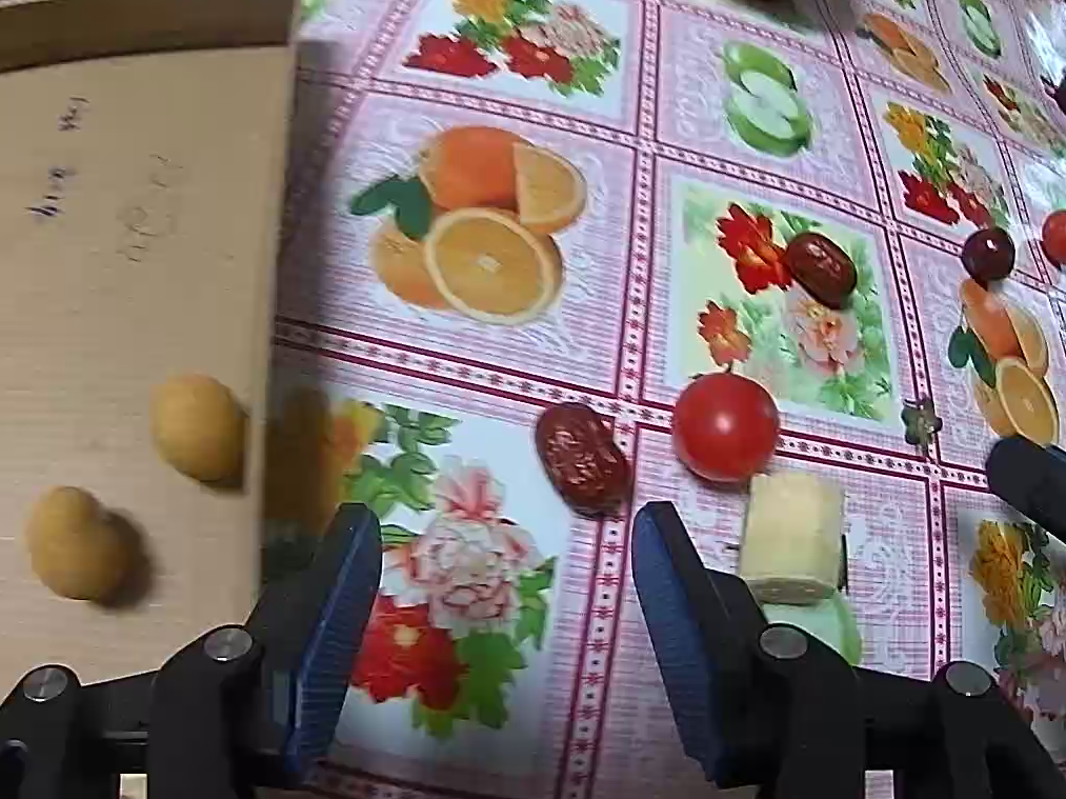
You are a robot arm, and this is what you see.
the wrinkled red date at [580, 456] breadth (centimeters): 1.9
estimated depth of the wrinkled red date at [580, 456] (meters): 0.168
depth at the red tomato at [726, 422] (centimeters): 17.0
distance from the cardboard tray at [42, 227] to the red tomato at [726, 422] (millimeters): 237
